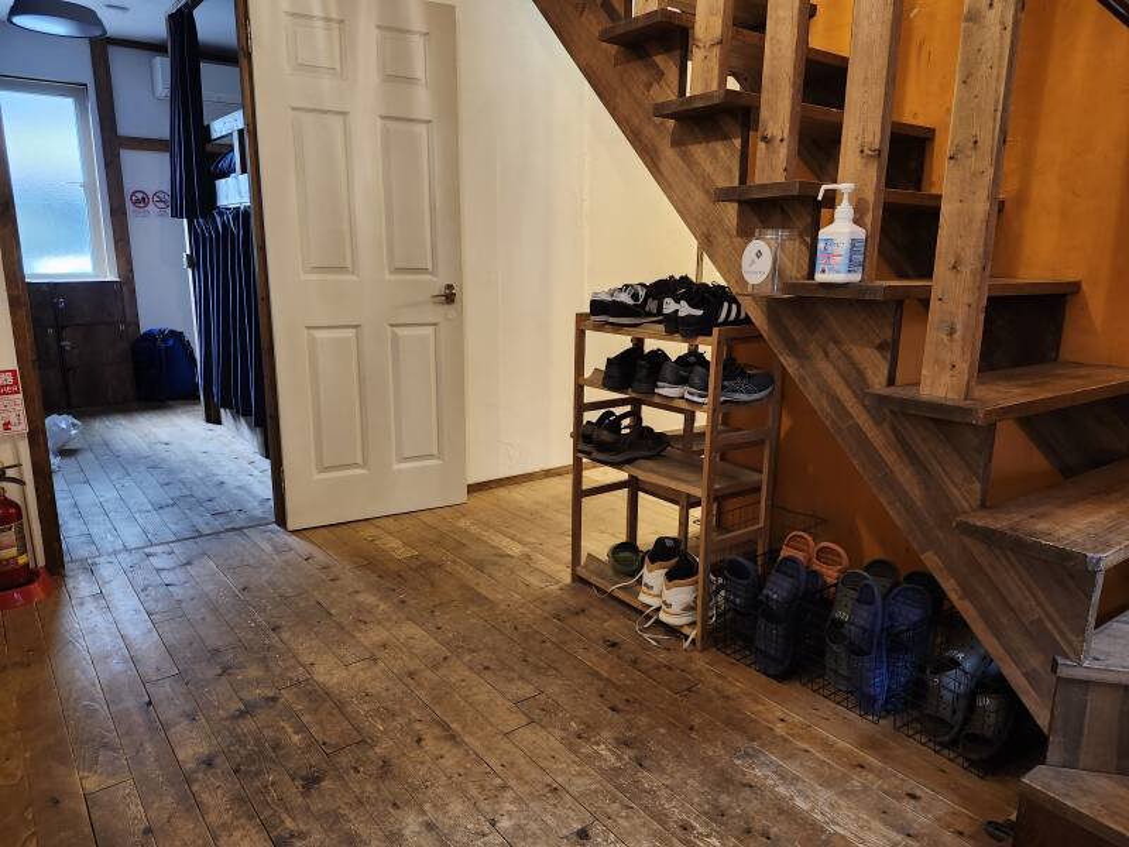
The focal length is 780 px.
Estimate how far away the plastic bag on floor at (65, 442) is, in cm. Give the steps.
Opposite edges: (50, 415), (57, 468)
True size parallel to the image plane ≈ 30.2 cm
Size in pixels = √((57 − 50)² + (468 − 415)²) = 53 px
Depth = focal length × true size / size in pixels = 780 × 30.2 / 53 = 444.5 cm
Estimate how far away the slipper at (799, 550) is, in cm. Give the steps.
Opposite edges: (782, 542), (814, 552)
True size parallel to the image plane ≈ 9.9 cm
Size in pixels = √((814 − 782)² + (552 − 542)²) = 34 px
Depth = focal length × true size / size in pixels = 780 × 9.9 / 34 = 227.1 cm
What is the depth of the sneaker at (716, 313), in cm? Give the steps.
Opposite edges: (676, 317), (747, 317)
True size parallel to the image plane ≈ 18.7 cm
Size in pixels = 747 − 676 = 71 px
Depth = focal length × true size / size in pixels = 780 × 18.7 / 71 = 205.4 cm
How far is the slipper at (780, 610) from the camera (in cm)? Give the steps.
Opposite edges: (787, 556), (772, 678)
True size parallel to the image plane ≈ 31.6 cm
Size in pixels = √((787 − 772)² + (678 − 556)²) = 123 px
Depth = focal length × true size / size in pixels = 780 × 31.6 / 123 = 200.4 cm
